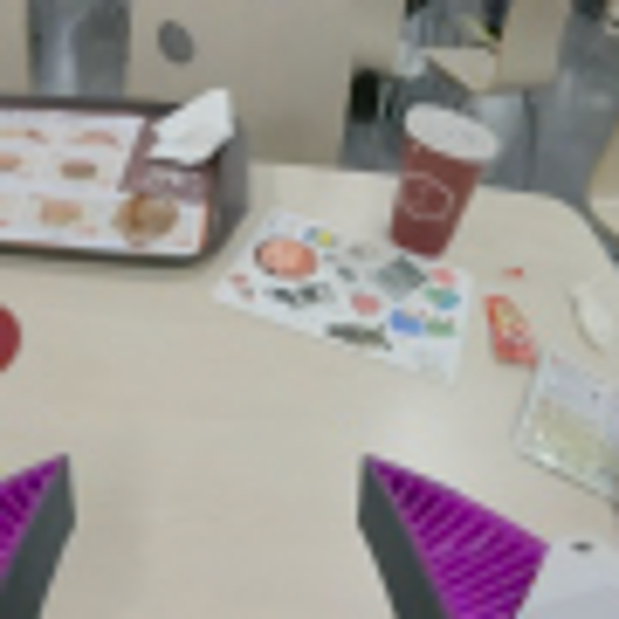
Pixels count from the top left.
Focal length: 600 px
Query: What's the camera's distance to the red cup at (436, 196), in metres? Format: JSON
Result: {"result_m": 0.539}
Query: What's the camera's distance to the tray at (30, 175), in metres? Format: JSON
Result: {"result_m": 0.561}
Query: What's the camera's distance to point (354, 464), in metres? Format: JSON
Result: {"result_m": 0.404}
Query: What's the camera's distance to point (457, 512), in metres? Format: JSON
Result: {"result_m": 0.119}
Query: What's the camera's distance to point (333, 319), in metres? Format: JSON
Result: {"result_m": 0.505}
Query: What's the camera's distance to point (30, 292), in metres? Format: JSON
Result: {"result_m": 0.459}
